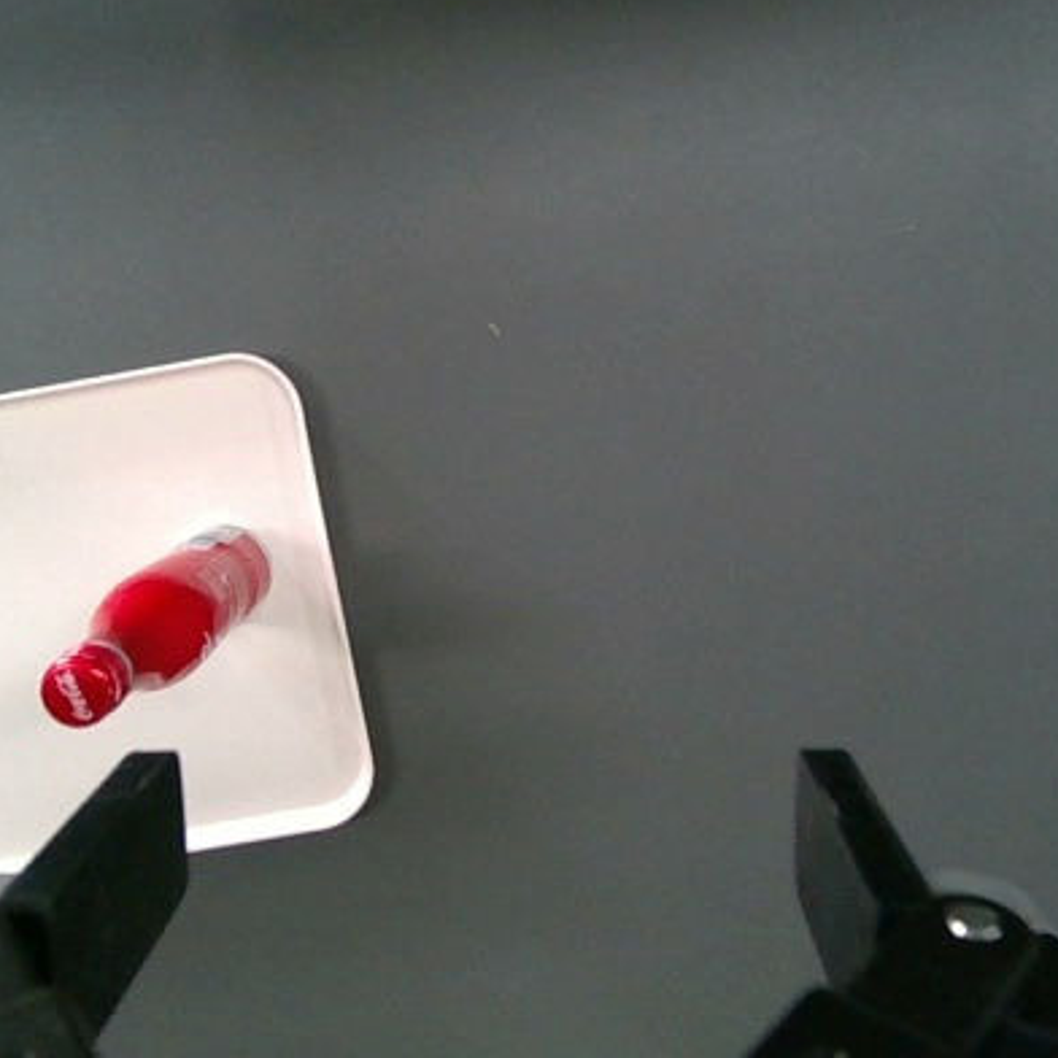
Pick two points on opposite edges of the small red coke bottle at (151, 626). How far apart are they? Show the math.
Real size ≈ 4.9 cm
Opposite edges: (114, 589), (192, 667)
Apparent size = √((192 − 114)² + (667 − 589)²) = 110 px
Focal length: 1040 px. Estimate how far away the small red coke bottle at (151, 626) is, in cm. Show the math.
Depth = focal length × real size ÷ apparent size = 1040 × 4.9 ÷ 110 = 46.3 cm
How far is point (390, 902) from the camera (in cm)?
58.9
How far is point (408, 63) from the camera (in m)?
0.551
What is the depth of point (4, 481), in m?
0.565
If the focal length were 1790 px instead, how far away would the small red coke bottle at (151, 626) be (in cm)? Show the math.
Depth = focal length × real size ÷ apparent size = 1790 × 4.9 ÷ 110 = 79.7 cm
